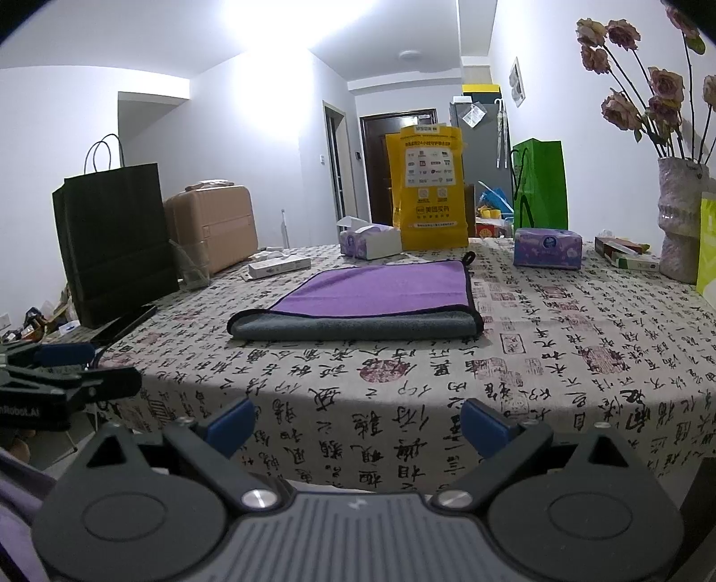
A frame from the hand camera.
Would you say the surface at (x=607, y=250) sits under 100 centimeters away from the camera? Yes
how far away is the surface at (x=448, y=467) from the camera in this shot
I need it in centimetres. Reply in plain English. I'd estimate 23.7 centimeters.
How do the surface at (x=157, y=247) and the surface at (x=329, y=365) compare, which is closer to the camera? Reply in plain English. The surface at (x=329, y=365) sits closer.
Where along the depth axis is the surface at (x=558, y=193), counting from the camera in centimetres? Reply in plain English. Maybe 61.4 centimeters.
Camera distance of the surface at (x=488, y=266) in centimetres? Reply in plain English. Close to 58.1 centimeters.
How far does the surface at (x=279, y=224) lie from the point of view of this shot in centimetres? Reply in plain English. Estimated at 307.8 centimeters.
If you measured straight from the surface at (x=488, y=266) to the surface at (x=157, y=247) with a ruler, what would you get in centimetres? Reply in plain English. 70.3 centimeters
